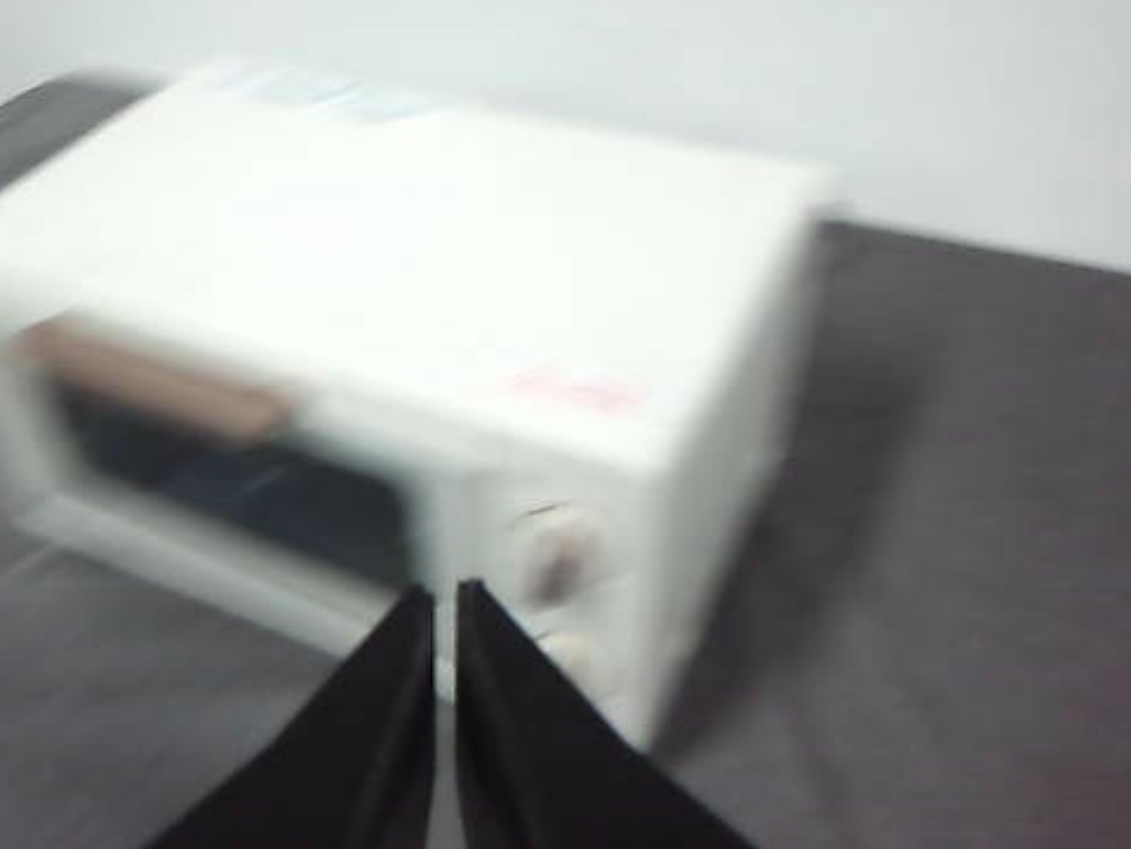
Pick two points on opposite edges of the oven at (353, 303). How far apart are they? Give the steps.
Actual size ≈ 28.8 cm
Edge pixels: (266, 626), (409, 97)
Size in pixels = sqrt((409 - 266)^2 + (626 - 97)^2) = 548 px
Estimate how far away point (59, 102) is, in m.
1.068
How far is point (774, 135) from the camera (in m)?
0.778
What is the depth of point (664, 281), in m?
0.421
